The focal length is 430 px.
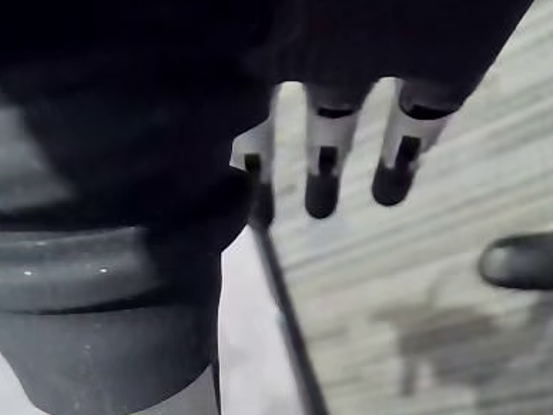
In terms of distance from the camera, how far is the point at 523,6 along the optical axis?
0.286 ft

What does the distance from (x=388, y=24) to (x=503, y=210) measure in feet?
1.683

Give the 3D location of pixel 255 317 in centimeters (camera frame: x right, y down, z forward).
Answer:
(-2.7, 14.1, 54.0)

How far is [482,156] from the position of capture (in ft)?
1.796

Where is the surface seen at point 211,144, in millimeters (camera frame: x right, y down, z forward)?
(-8, -8, 56)

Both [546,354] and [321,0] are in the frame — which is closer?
[321,0]

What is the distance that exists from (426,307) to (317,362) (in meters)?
0.176

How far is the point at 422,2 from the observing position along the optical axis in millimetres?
79

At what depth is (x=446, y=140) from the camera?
567 millimetres

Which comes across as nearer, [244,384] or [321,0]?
[321,0]

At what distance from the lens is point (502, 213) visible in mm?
528

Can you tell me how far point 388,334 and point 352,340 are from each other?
0.051 m

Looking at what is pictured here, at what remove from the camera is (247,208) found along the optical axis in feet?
0.219

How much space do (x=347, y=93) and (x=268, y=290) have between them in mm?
509

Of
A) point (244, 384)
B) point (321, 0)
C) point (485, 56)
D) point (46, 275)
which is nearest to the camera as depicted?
point (46, 275)

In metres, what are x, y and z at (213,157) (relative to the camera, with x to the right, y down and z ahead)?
(-0.008, -0.006, 0.057)

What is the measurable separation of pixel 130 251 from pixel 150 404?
0.085ft

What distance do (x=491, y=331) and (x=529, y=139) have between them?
23.5 centimetres

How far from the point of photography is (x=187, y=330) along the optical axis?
6.1 cm

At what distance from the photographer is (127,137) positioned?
4.7 cm

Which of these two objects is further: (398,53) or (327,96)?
(327,96)

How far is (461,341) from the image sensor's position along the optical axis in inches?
20.70

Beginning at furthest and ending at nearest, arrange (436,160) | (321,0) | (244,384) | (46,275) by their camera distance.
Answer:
(436,160) > (244,384) > (321,0) > (46,275)
